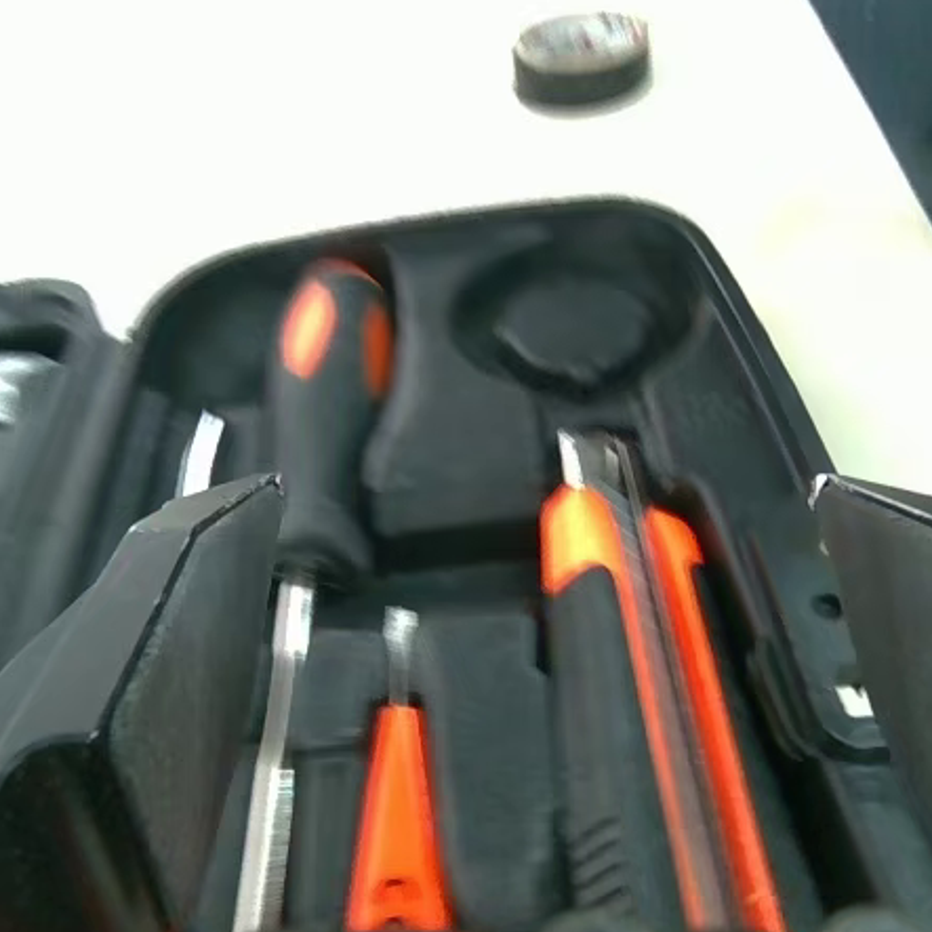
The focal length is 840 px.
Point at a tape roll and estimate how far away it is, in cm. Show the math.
Pixel: (583, 53)
Endpoints: (514, 61), (649, 61)
Span in the image = 649 − 514 = 135 px
Physical span ≈ 4.7 cm
Depth = focal length × physical span / span in the image = 840 × 4.7 / 135 = 29.2 cm
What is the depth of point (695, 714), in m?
0.124
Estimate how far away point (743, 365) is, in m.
0.166
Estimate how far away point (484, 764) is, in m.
0.124
